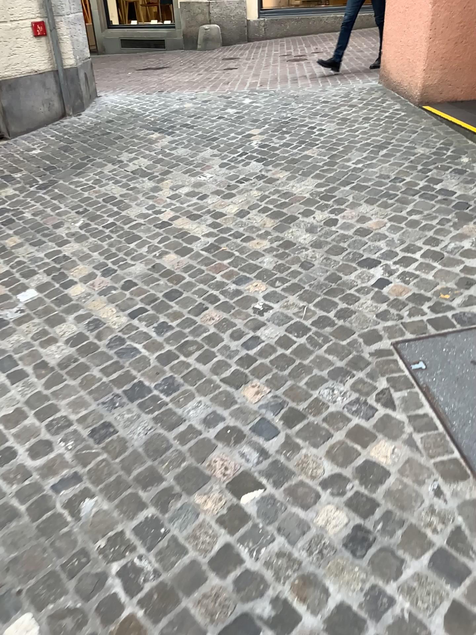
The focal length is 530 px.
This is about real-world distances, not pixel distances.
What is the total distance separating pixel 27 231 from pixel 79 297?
3.58ft

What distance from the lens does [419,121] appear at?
13.9ft

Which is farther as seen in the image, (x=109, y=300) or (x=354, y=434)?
(x=109, y=300)

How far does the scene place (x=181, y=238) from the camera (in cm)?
314

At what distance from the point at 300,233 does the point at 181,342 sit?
3.47 ft

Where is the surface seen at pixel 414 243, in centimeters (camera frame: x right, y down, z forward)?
(91, -35, 273)

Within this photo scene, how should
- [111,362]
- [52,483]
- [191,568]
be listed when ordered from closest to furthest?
[191,568]
[52,483]
[111,362]

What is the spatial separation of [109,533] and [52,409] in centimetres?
66

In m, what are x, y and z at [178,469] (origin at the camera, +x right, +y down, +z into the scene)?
(-0.19, 0.53, 1.77)

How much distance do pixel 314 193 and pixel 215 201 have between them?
2.12 ft

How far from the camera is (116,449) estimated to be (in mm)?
1873

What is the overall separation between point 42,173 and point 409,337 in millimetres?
3525

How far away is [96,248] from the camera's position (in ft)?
10.5

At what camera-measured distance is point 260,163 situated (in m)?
3.92

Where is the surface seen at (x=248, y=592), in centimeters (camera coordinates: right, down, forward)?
(3, 74, 140)

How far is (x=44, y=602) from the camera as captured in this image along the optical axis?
1451mm

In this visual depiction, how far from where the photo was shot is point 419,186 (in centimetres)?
327

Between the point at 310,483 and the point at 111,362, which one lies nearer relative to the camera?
the point at 310,483

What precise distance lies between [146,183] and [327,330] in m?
2.22

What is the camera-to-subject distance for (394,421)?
1.81 meters

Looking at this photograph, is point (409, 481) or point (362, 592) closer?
point (362, 592)

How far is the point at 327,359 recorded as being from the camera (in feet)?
6.93

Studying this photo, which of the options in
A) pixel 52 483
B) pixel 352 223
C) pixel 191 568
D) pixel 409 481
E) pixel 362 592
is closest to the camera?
pixel 362 592
